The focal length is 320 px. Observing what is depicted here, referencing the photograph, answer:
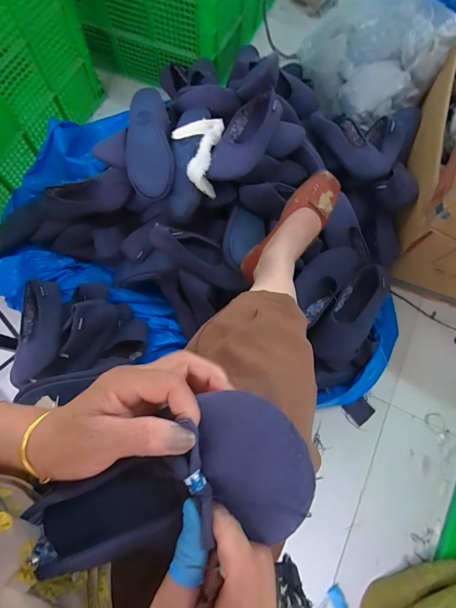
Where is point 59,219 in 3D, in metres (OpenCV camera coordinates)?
(-0.457, -0.228, 0.825)

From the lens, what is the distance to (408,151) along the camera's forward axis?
2.962 feet

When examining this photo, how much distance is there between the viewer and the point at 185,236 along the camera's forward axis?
71.7cm

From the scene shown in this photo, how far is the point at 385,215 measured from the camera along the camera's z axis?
0.788m

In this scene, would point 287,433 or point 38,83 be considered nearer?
point 287,433

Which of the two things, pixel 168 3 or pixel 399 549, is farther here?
pixel 168 3

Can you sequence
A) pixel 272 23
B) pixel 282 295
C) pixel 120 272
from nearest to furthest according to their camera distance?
pixel 282 295 < pixel 120 272 < pixel 272 23

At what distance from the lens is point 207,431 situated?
0.211 metres

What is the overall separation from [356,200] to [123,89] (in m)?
0.943

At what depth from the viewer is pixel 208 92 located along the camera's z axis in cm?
71.7

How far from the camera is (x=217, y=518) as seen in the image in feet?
0.625

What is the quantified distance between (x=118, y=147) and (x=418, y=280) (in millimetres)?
835

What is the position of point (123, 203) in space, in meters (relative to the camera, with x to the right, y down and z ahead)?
(-0.267, -0.254, 0.779)

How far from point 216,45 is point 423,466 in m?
1.312

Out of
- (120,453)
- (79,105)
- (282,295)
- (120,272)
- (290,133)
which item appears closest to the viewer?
(120,453)

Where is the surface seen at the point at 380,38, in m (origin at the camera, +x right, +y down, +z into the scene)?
(0.444, -0.785, 0.966)

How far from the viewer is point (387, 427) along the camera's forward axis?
2.745 feet

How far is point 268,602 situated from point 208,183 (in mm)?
654

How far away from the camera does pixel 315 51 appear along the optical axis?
3.604 ft

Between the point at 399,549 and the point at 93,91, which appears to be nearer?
the point at 399,549

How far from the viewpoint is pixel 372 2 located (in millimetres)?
1049

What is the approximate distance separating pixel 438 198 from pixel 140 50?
1.048m

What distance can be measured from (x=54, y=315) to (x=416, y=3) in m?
1.394
